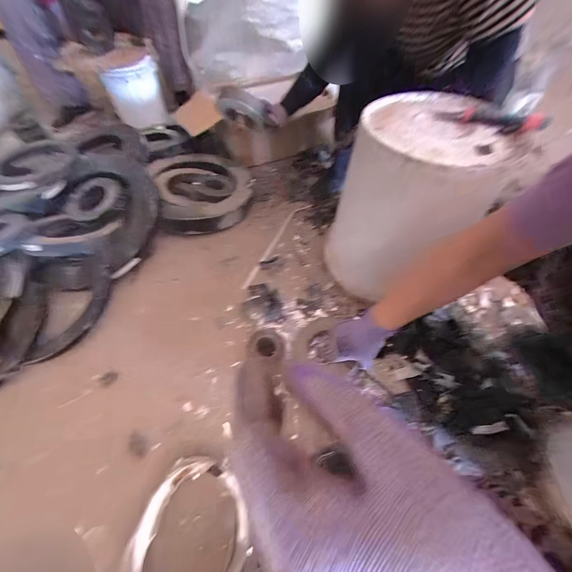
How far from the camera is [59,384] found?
55.9 cm

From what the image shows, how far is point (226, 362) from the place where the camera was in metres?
0.609

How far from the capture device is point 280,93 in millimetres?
1459

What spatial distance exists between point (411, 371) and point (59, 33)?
1836 mm

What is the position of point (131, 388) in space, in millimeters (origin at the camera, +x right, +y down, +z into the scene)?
(-355, 235, 579)

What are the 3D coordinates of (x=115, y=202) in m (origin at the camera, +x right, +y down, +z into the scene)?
(-0.506, -0.249, 0.745)

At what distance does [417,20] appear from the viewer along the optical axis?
514 millimetres

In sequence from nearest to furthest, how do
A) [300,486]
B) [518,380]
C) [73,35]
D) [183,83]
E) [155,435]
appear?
[300,486] < [155,435] < [518,380] < [73,35] < [183,83]

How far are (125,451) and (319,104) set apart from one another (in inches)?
43.66

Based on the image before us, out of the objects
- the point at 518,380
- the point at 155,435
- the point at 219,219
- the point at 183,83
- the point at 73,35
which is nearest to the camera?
the point at 155,435

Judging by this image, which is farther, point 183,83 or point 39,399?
point 183,83

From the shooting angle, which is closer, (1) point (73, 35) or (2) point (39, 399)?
(2) point (39, 399)

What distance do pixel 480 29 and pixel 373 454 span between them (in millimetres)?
774

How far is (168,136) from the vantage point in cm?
113.9

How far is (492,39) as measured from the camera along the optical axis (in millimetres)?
492

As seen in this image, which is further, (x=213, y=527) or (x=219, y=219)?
(x=219, y=219)

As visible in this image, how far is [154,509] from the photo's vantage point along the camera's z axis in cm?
45.5

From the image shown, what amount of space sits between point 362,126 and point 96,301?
2.387 feet

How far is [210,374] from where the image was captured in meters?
0.595

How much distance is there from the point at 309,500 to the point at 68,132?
6.045ft

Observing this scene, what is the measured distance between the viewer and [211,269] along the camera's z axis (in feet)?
2.508

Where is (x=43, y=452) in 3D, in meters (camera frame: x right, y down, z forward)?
(-0.478, 0.328, 0.495)

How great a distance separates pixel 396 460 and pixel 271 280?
0.662m
